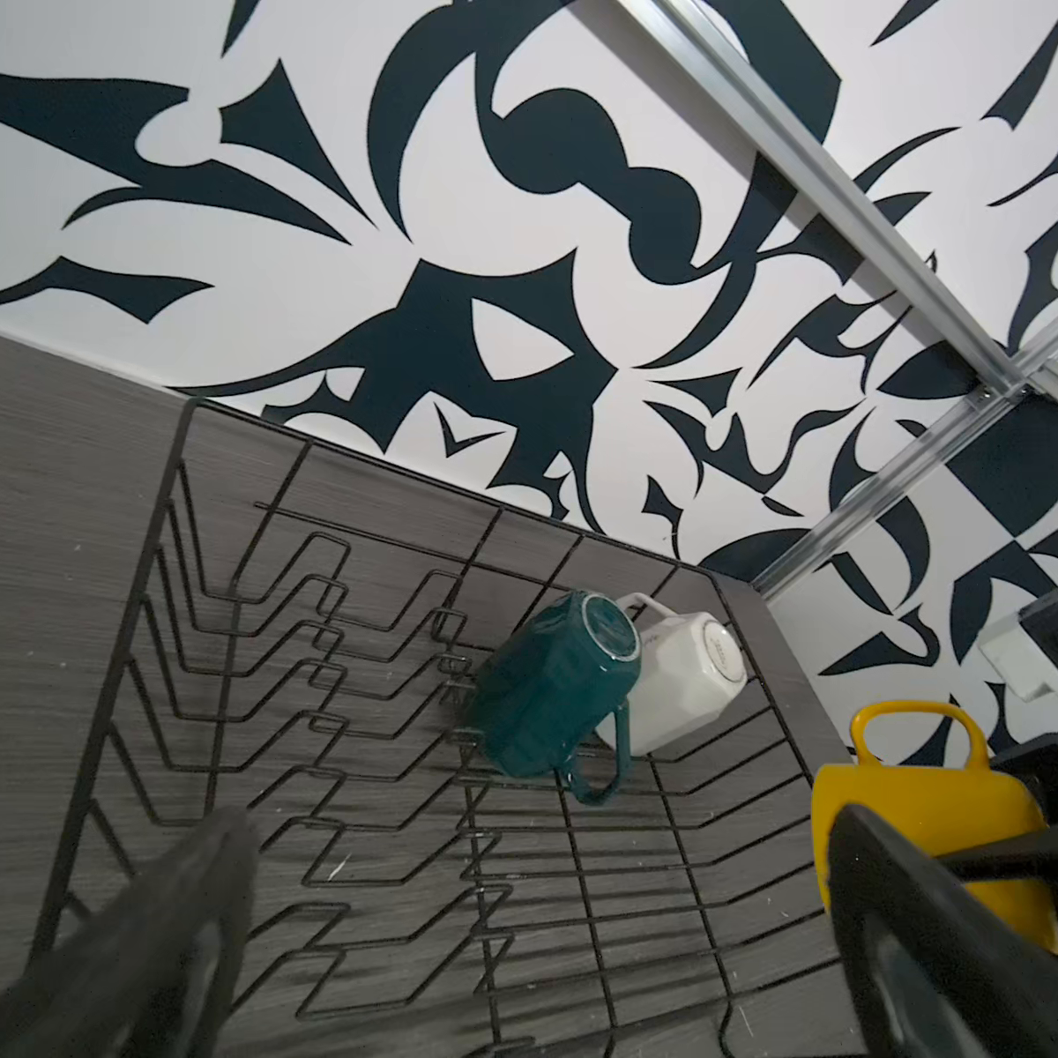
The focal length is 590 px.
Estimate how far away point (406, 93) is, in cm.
41.6
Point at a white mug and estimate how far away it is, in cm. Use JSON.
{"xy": [693, 674], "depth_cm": 42.3}
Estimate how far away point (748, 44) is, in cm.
44.7
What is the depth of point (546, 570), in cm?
62.5
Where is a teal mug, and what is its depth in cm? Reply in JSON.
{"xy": [557, 677], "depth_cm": 36.2}
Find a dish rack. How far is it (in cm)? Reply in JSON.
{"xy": [475, 916], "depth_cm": 35.3}
